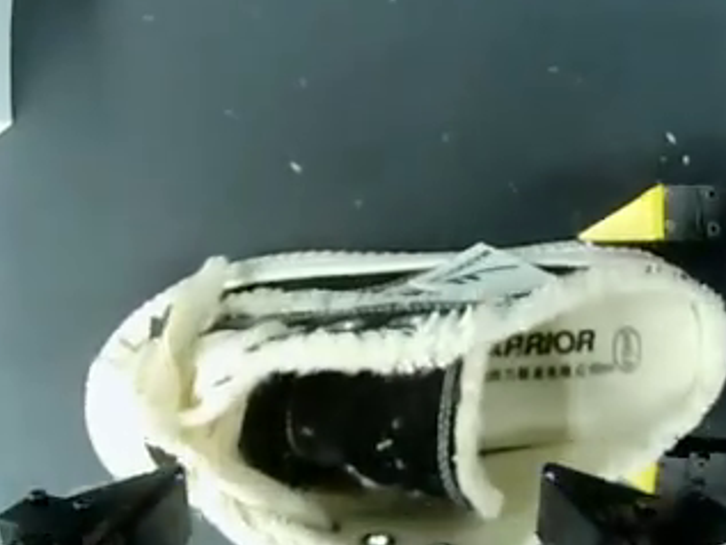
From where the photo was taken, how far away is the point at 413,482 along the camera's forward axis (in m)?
0.13

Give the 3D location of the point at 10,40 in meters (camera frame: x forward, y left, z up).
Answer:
(0.228, 0.230, 0.158)

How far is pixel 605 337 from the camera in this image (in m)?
0.17

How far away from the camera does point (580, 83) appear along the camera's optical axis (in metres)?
0.18

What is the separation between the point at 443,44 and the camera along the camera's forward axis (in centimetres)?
19.4

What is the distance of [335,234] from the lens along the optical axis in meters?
0.20

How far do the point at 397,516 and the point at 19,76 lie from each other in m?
0.32

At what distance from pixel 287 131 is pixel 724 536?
0.21m

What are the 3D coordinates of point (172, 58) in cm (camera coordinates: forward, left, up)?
(21.2, 9.4, 10.8)

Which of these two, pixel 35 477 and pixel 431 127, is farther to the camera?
pixel 35 477

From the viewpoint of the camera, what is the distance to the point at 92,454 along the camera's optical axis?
235 mm

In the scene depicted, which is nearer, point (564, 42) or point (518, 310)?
point (518, 310)

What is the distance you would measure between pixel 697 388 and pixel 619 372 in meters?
0.03

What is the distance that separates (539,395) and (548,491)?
0.273ft

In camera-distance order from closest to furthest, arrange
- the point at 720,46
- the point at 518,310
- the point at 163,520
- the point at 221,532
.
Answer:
the point at 163,520 → the point at 518,310 → the point at 720,46 → the point at 221,532

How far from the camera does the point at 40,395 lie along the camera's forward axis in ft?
0.78

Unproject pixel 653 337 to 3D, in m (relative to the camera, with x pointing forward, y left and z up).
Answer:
(0.159, -0.110, -0.023)

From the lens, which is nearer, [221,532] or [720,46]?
[720,46]

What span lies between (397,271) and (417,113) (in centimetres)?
6.9

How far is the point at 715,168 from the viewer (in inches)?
6.94

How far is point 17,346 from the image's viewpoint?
0.24 m

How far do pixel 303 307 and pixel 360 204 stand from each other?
2.71 inches

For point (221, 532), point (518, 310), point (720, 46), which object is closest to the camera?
point (518, 310)
